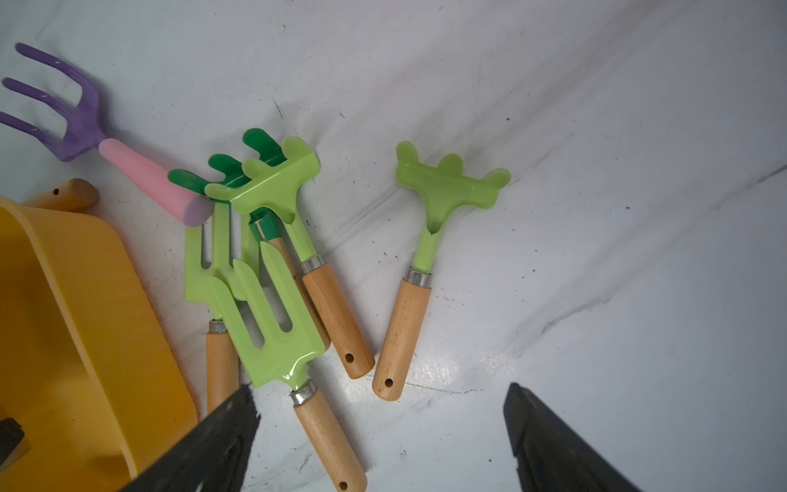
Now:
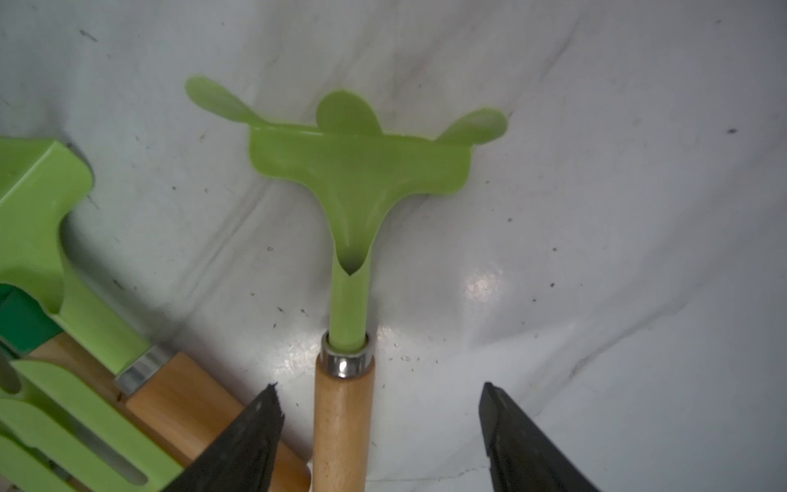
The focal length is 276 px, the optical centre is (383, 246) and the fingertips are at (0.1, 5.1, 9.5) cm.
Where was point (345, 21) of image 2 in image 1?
[450, 129]
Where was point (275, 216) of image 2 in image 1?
[396, 204]
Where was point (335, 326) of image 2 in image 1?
[417, 259]
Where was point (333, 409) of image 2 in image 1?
[408, 301]
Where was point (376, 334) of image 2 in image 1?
[432, 279]
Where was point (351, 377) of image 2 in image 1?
[421, 286]
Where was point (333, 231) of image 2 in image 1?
[426, 213]
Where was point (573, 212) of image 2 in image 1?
[547, 233]
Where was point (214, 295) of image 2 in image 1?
[353, 238]
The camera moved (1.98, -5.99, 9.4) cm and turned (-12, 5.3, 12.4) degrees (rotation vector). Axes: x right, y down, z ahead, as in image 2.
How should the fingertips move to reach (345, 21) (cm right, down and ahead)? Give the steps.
Same point in image 1: (450, 129)
Lens distortion: small, but non-square pixels can throw off triangulation
Depth ≈ 8.2 cm
Right of the camera ≈ -1.1 cm
Down from the camera ≈ -6.3 cm
From the fingertips = (right, down, depth) - fingertips = (-1.1, -6.3, 8.2) - (0.1, 5.1, 9.5) = (-1.2, -11.4, -1.3) cm
Between the fingers? no
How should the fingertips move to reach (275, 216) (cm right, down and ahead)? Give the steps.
Same point in image 1: (396, 204)
Lens distortion: small
With the camera's turn undone = (396, 204) rotated by (12, -5.3, -12.4) degrees = (354, 143)
Parallax in x = 354 - 275 = 79 px
Pixels from centre = 354 - 383 = -29 px
Depth = (focal length × move right - pixels from centre × move ahead) / parallax = (276 × 1.98 - (-29) × 9.4) / 79 = (546.48 - (-272.6)) / 79 = 819.08 / 79 = 10.4 cm
Right of the camera = (x - centre x) × depth / focal length = (275 - 383) × 10.4 / 276 = -4.1 cm
Down from the camera = (y - centre y) × depth / focal length = (216 - 246) × 10.4 / 276 = -1.1 cm
From the fingertips = (right, down, depth) - fingertips = (-4.1, -1.1, 10.4) - (0.1, 5.1, 9.5) = (-4.2, -6.2, 0.9) cm
Between the fingers? no
